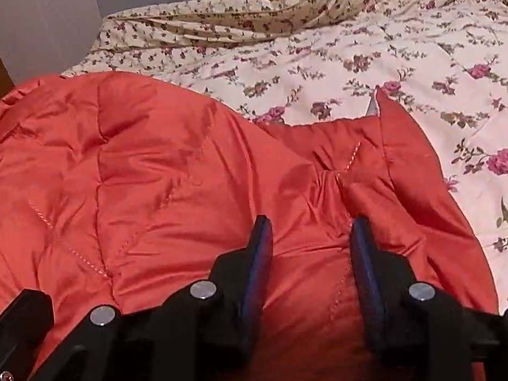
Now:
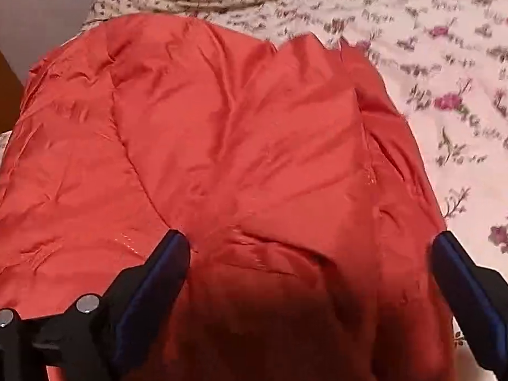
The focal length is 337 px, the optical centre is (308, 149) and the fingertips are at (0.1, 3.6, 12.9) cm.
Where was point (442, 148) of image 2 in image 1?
[502, 226]
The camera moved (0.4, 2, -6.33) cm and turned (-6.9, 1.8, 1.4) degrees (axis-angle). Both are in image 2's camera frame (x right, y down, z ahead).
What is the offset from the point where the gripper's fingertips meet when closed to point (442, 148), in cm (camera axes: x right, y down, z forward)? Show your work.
Match in image 1: (502, 226)
Lens distortion: too large to triangulate
Estimated depth ≈ 22.3 cm
Right of the camera ≈ 9.4 cm
Down from the camera ≈ 0.0 cm
From the fingertips = (right, down, depth) − fingertips = (9.4, 0.0, 22.3) − (0.1, 3.6, 12.9) = (9.3, -3.6, 9.4) cm
Is that point where the fingertips would close? no
